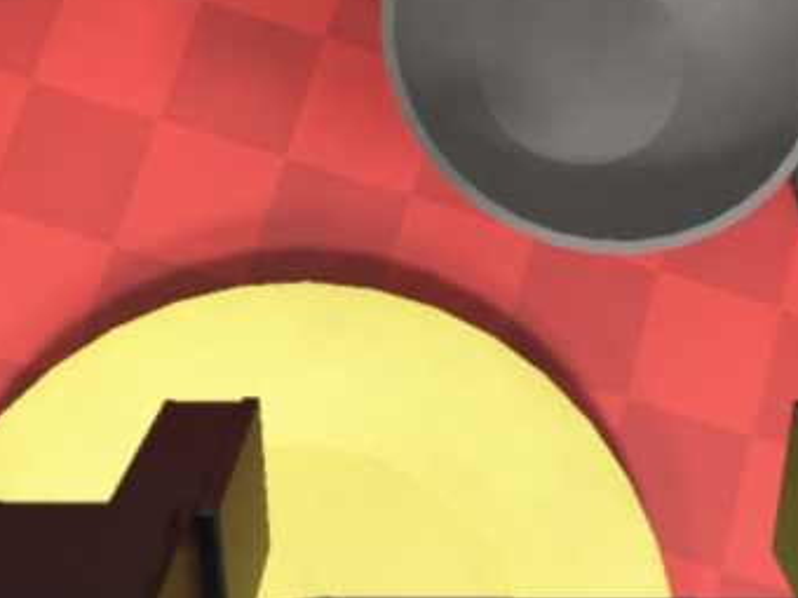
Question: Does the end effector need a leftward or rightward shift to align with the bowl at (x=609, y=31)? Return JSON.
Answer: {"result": "right"}

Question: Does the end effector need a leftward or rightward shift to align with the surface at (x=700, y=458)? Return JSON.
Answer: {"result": "right"}

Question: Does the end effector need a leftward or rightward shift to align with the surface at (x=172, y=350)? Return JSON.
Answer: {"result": "left"}

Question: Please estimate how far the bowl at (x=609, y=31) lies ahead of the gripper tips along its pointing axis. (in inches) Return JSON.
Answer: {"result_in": 6.1}

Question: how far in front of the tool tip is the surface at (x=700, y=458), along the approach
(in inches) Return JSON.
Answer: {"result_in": 4.3}

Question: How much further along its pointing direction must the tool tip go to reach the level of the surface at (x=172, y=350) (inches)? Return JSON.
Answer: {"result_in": 4.0}

